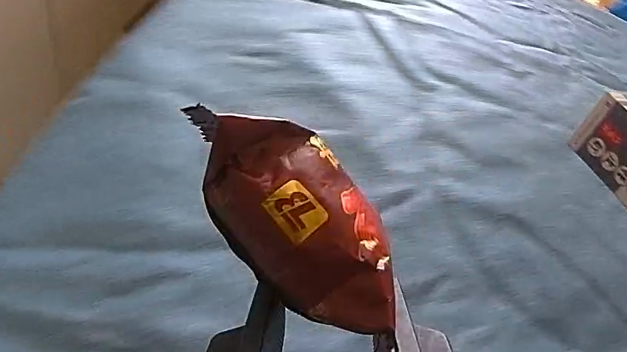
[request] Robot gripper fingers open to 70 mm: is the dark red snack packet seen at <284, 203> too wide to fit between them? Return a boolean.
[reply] false
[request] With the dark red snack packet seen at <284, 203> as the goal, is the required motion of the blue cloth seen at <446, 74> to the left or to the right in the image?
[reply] left
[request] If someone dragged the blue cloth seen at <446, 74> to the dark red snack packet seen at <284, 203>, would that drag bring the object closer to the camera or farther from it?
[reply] closer
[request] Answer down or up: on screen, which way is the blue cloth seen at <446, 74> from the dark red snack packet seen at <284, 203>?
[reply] up
